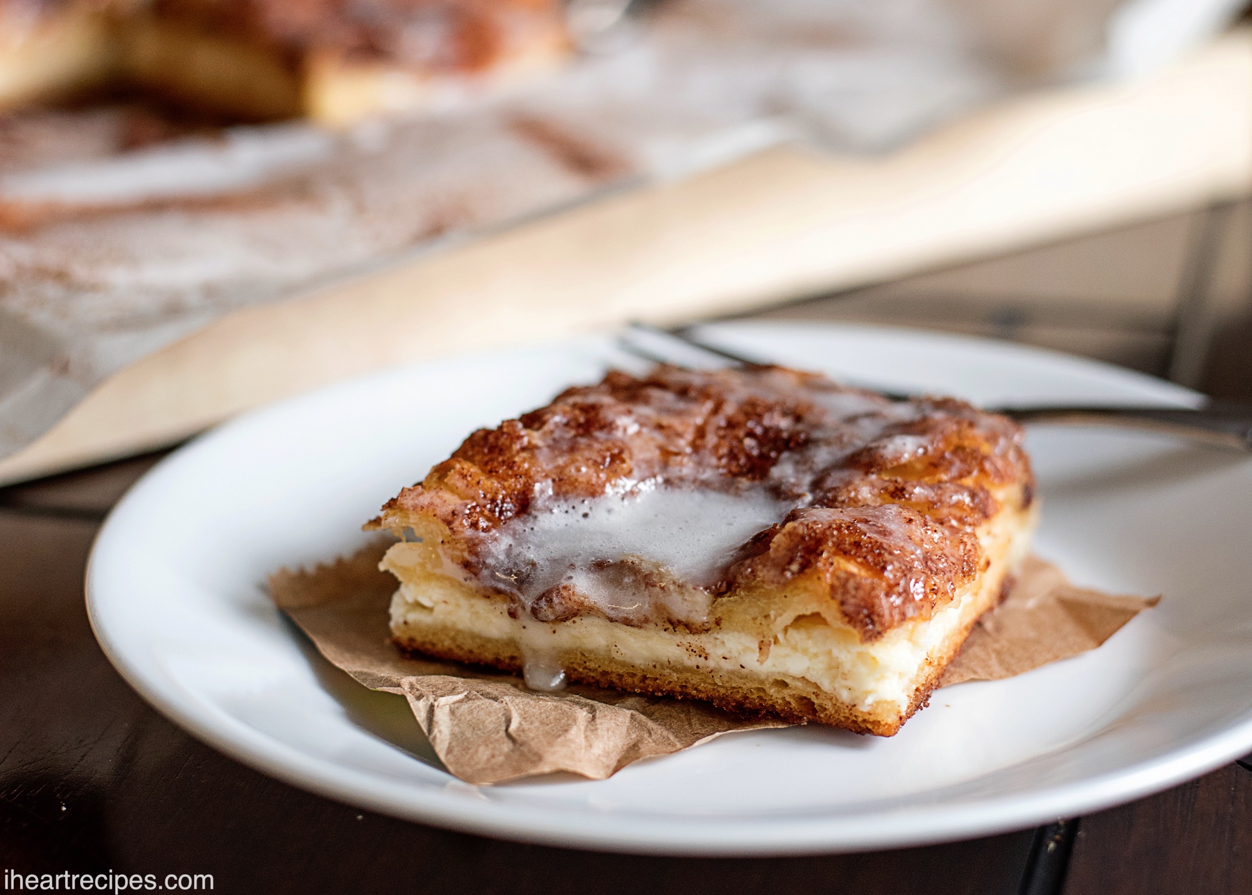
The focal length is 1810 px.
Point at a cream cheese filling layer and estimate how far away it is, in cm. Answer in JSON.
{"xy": [683, 648], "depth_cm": 26.4}
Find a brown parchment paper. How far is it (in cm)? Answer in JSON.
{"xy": [613, 718], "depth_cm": 25.6}
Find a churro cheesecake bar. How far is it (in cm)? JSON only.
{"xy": [717, 542], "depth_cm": 26.6}
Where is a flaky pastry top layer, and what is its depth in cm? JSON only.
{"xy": [747, 446], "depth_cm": 28.9}
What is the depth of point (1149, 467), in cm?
32.3
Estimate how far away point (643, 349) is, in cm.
36.5
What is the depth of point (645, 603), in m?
0.26
